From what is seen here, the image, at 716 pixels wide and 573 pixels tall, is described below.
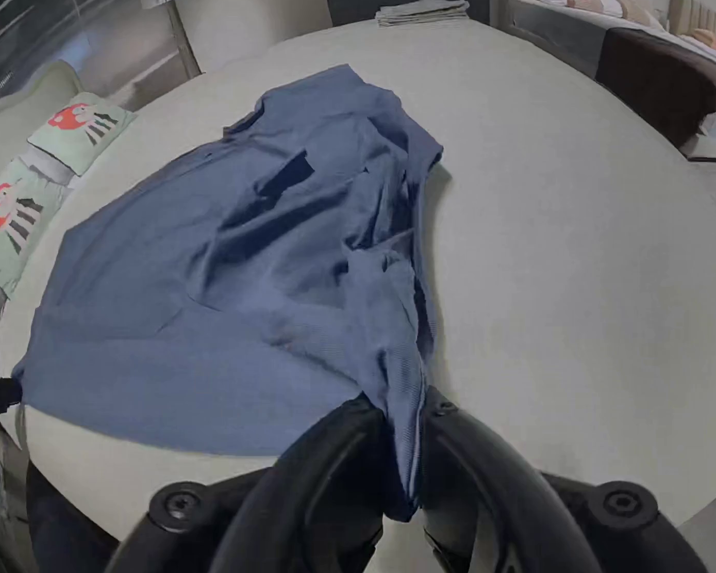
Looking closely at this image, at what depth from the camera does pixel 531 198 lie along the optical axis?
0.19 meters

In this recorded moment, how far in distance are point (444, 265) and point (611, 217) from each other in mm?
144

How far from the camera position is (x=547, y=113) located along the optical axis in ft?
0.80

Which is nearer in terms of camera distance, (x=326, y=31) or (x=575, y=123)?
(x=575, y=123)

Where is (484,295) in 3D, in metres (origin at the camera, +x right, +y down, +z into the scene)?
(0.075, 0.006, 0.164)

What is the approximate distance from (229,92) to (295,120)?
1.332 ft

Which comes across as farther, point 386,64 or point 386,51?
point 386,51

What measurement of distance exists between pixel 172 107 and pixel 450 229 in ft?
3.29

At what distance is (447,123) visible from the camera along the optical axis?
259 millimetres

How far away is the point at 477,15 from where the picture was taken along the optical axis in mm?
1729

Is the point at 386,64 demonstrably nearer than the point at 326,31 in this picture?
Yes

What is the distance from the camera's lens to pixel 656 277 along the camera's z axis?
132 mm

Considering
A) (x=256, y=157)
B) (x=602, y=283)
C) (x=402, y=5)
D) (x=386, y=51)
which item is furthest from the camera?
(x=402, y=5)

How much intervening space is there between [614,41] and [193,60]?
3184 millimetres

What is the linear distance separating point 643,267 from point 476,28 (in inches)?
30.91

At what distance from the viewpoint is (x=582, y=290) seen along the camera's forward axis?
14.6 cm

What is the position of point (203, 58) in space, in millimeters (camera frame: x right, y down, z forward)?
(-1575, -2041, 1963)

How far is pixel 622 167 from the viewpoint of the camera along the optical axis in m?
0.18

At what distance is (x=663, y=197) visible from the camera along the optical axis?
0.511 ft

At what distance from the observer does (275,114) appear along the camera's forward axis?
1.120 feet

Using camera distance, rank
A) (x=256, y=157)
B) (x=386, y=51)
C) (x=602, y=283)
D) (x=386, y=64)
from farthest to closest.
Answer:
(x=386, y=51) > (x=386, y=64) > (x=256, y=157) > (x=602, y=283)

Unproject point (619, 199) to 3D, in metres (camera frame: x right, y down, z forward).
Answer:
(0.214, -0.070, 0.167)

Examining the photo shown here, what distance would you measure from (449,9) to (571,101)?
719 mm
